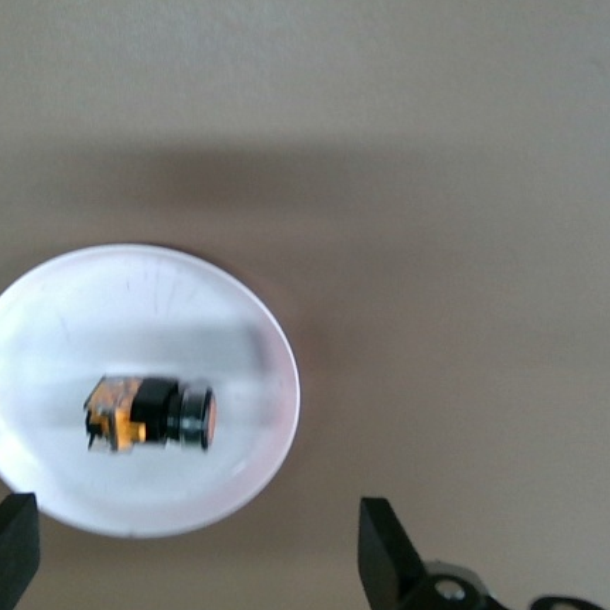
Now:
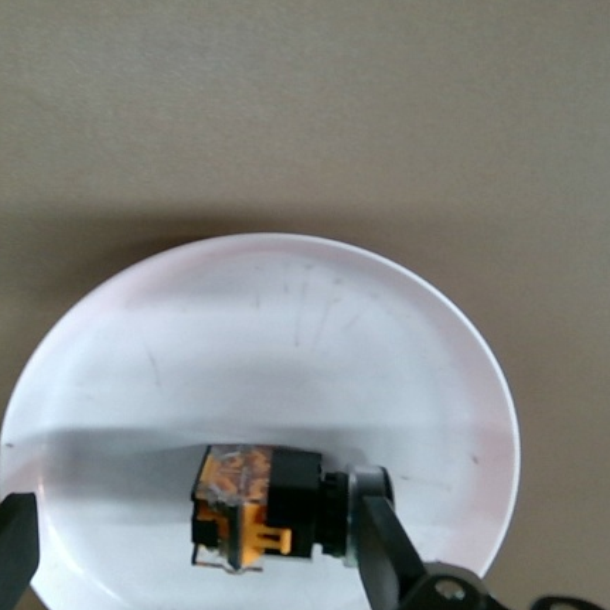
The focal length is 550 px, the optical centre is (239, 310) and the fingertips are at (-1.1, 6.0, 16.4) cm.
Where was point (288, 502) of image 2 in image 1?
[143, 410]
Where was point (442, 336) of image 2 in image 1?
[248, 306]
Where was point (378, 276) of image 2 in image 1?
[203, 269]
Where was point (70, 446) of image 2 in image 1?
[13, 378]
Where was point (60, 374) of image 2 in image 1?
[2, 332]
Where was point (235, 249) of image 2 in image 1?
[108, 253]
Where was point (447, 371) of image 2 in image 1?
[253, 327]
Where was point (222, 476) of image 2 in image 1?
[107, 394]
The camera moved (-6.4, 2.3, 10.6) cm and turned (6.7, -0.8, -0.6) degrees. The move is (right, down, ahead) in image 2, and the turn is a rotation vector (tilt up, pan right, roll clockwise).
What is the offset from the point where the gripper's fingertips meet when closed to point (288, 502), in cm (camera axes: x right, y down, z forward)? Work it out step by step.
Match in image 1: (143, 410)
Lens distortion: small
Corrected for the turn = (143, 410) rotated by (-6.7, 0.8, 0.6) degrees = (147, 477)
Shift in x = 147 − 288 = -141 px
Pixels from centre = 147 − 239 = -92 px
Depth = (focal length × move right − pixels from centre × move ahead) / shift = (550 × (-6.4) − (-92) × 10.6) / (-141) = (-3520 − (-975.2)) / (-141) = -2544.8 / (-141) = 18.0 cm
Right of the camera = (x − centre x) × depth / focal length = (288 − 239) × 18.0 / 550 = 1.6 cm
Down from the camera = (y − centre y) × depth / focal length = (502 − 310) × 18.0 / 550 = 6.3 cm
Offset = (right, down, depth) − fingertips = (1.6, 6.3, 18.0) − (-1.1, 6.0, 16.4) = (2.7, 0.3, 1.6) cm
Between the fingers? no
